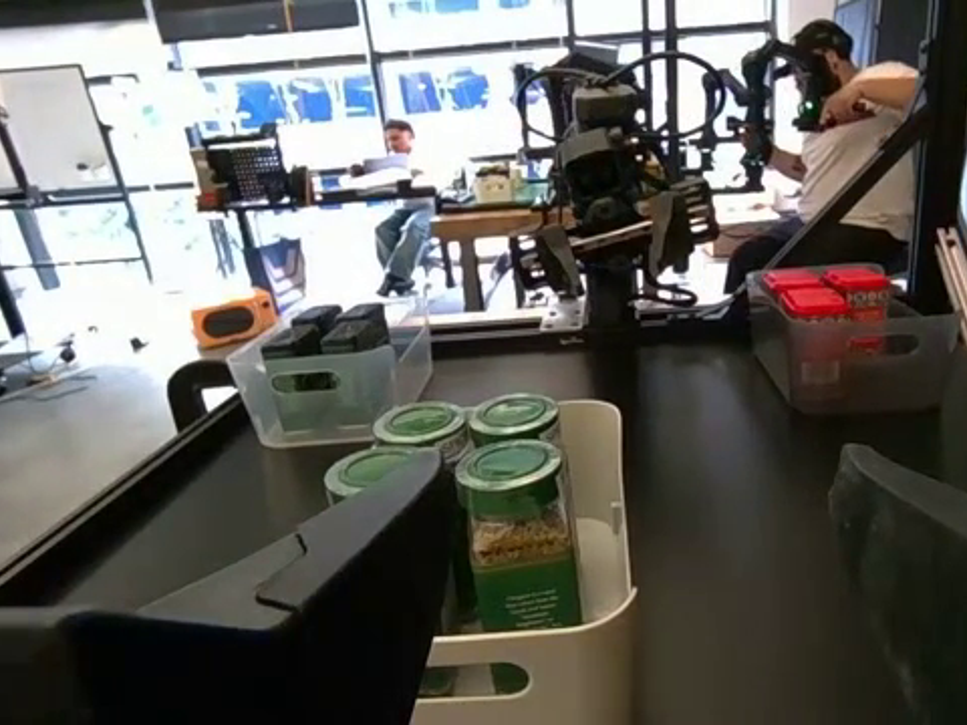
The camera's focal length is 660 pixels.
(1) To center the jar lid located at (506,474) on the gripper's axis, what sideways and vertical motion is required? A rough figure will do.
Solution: Left by 4 cm, then down by 7 cm.
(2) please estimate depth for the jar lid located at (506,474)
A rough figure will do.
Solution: 26 cm.
